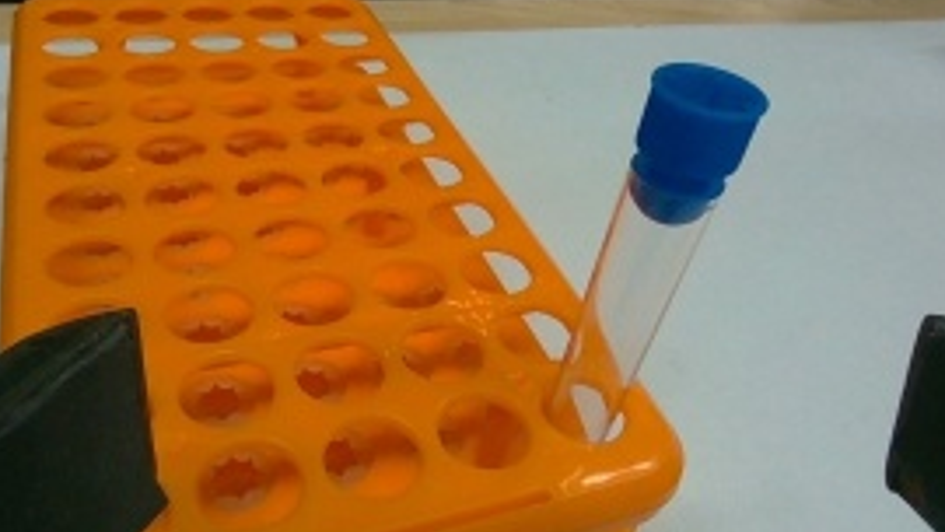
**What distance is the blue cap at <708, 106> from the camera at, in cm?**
I'd estimate 10.3 cm.

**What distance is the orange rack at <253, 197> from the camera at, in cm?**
I'd estimate 20.2 cm.

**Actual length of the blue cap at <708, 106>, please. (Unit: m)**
Probably 0.022 m.

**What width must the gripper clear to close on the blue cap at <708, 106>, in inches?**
About 0.6 in.

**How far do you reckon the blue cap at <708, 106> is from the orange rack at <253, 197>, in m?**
My estimate is 0.132 m.

